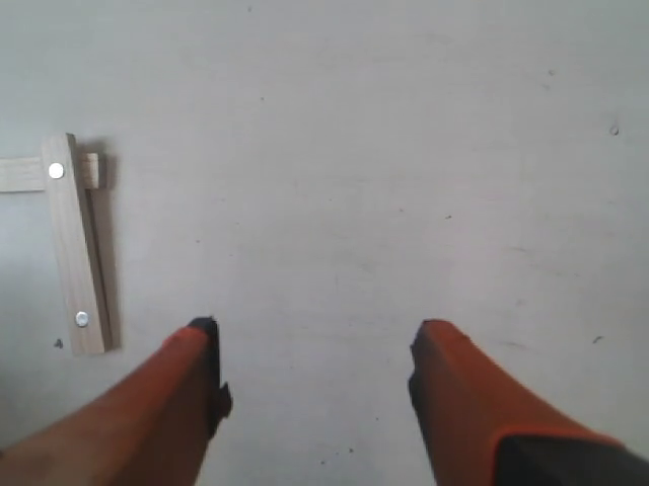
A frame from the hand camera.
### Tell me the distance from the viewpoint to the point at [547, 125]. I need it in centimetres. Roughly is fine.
The point at [547, 125] sits about 22 cm away.

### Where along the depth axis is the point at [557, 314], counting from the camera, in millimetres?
It's about 218 mm away.

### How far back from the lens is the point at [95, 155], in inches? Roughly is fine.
That's 10 in.

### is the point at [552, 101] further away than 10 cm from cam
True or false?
true

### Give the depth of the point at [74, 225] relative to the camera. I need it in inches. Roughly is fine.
It's roughly 10 in from the lens.

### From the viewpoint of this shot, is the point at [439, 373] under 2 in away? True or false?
false

